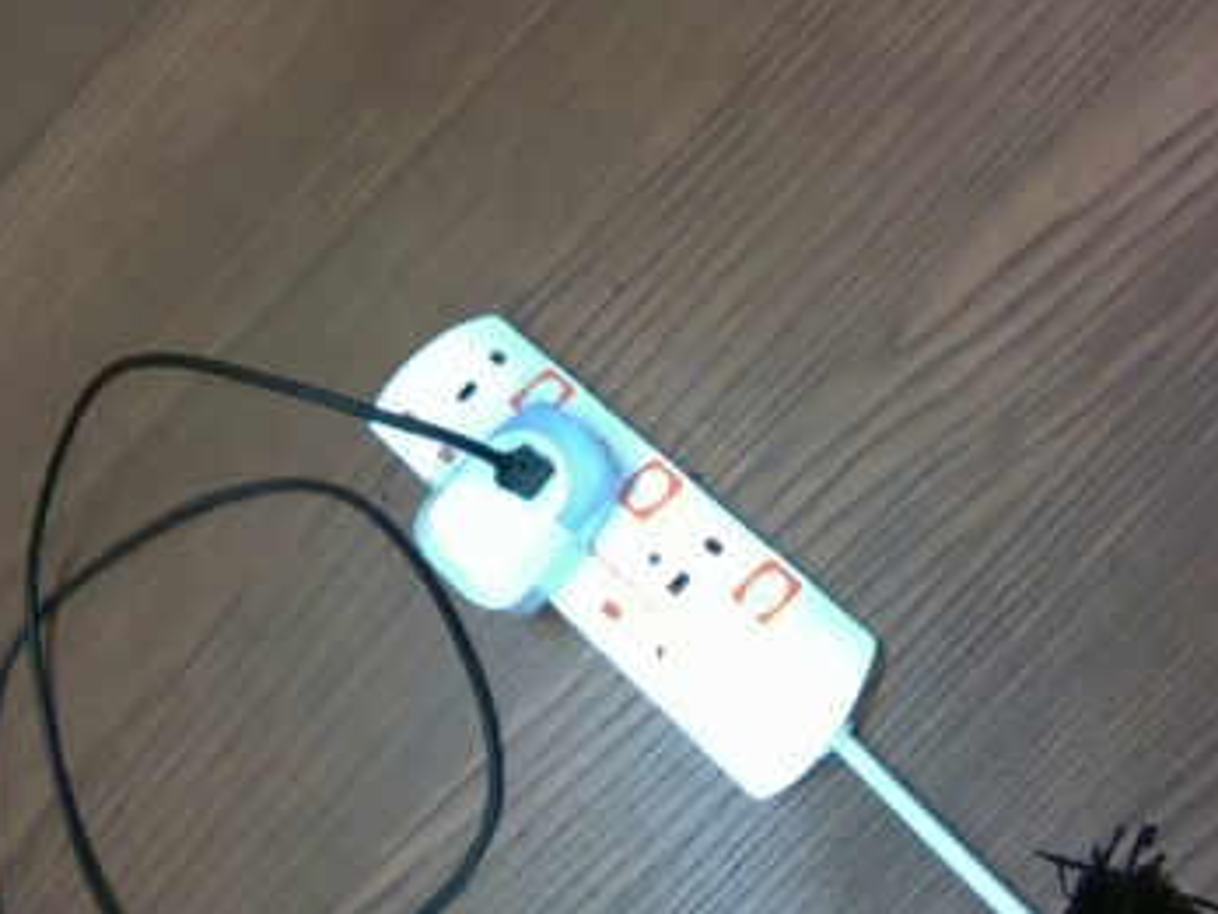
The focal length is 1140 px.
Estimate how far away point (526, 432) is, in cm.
37.9
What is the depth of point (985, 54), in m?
0.42
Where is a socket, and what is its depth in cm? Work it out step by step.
Location: (698, 607)
Endpoints: (564, 612), (692, 478)
Size in the image = sqrt((692 - 564)**2 + (612 - 478)**2) = 185 px
True size ~ 6.5 cm
Distance from the camera = focal length * true size / size in the image = 1140 * 6.5 / 185 = 40.1 cm
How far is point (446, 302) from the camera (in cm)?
46.7
